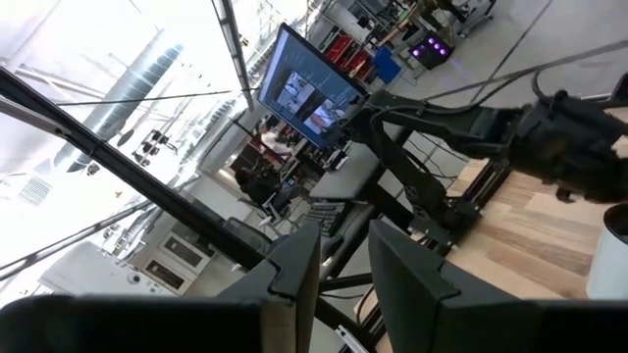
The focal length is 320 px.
Measure how far the spot at <343, 17> and the spot at <84, 80> are from each other. Use m. Digits only. Answer: 3.72
Estimate the distance that separates the spot at <434, 82> and the spot at <57, 145>. Use m. Digits only. Answer: 4.72
What's the depth to the spot at <84, 80>? Use m. Digits only. Answer: 3.21
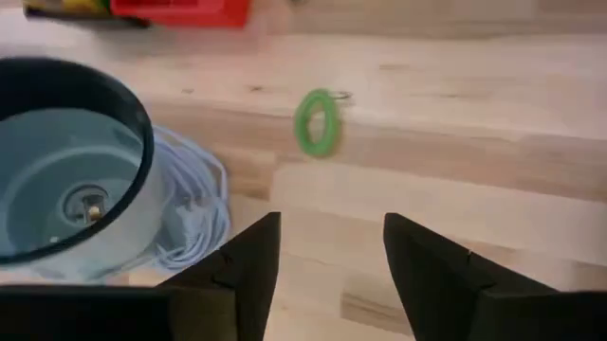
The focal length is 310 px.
Measure how far the spot at <61, 44> and the spot at <479, 188> are from each other. Use m. Digits only. Answer: 0.47
Estimate the distance that separates the spot at <230, 263> and the spot at <82, 73>. Use m. Digits only. Answer: 0.16
What's the depth to the spot at <61, 44>? Use m. Digits only. Answer: 0.36
